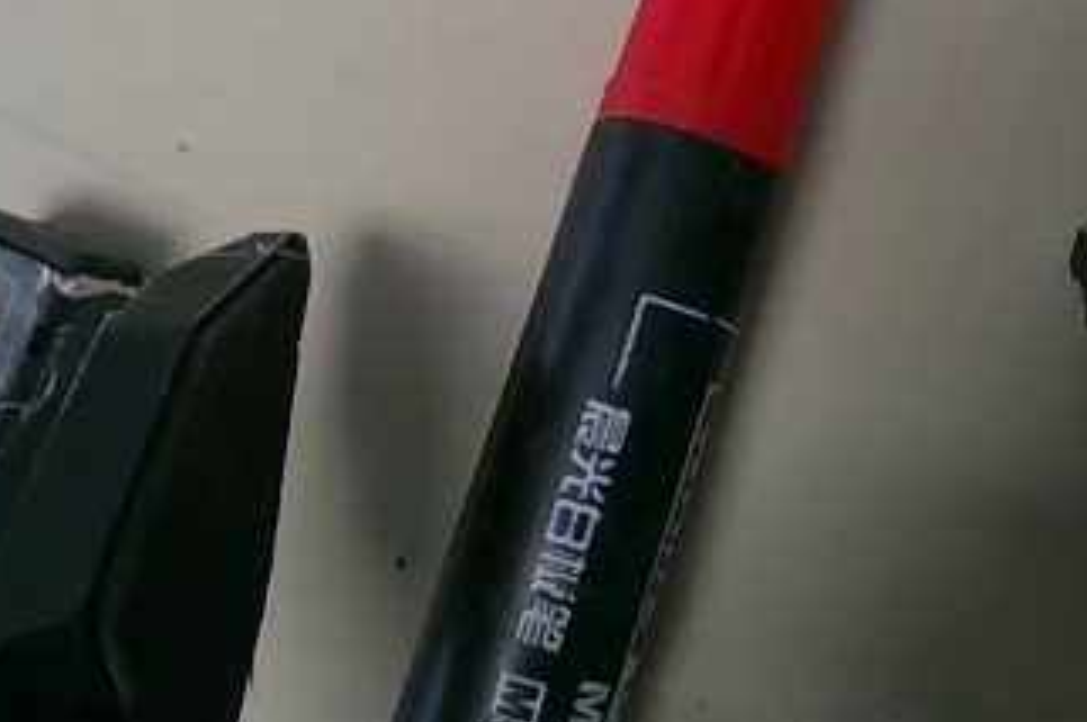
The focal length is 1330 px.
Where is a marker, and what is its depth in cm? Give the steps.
Location: (599, 426)
Edge pixels: (544, 275), (733, 336)
Size in pixels = √((733 - 544)² + (336 - 275)²) = 199 px
Actual size ≈ 1.8 cm
Distance from the camera = focal length × actual size / size in pixels = 1330 × 1.8 / 199 = 12.0 cm
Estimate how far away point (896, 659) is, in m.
0.120
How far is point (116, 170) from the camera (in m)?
0.141
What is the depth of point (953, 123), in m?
0.129
